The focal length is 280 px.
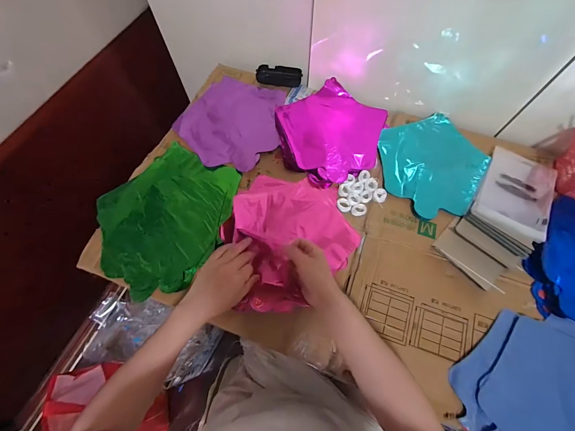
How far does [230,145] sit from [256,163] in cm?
7.5

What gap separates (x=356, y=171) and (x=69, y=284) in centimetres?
119.5

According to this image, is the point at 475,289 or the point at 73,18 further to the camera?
the point at 73,18

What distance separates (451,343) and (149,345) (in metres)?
0.47

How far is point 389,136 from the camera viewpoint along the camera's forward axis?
2.059 feet

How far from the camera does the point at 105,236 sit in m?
0.52

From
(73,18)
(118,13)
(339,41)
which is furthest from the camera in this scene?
(118,13)

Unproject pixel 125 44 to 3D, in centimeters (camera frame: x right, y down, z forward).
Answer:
(-50.0, -53.0, 85.1)

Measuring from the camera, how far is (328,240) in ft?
1.66

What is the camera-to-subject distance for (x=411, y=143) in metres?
0.61

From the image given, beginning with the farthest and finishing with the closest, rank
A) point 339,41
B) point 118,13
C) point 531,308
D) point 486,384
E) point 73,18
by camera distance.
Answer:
1. point 118,13
2. point 73,18
3. point 339,41
4. point 531,308
5. point 486,384

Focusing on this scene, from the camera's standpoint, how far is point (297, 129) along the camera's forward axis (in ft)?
2.04

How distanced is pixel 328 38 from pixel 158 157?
449 millimetres

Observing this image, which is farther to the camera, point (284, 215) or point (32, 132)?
point (32, 132)

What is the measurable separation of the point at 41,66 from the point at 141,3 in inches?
13.63

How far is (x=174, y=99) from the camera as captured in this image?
1.02 meters

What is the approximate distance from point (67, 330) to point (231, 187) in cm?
112.4

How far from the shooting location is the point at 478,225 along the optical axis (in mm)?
522

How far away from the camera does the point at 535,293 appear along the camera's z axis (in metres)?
0.49

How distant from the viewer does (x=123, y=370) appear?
36.2 cm

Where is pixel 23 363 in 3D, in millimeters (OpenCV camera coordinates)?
(-968, 541, 1007)

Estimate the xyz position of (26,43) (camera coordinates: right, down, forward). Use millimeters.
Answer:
(-608, -401, 640)

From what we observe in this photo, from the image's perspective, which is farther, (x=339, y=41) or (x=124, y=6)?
(x=124, y=6)
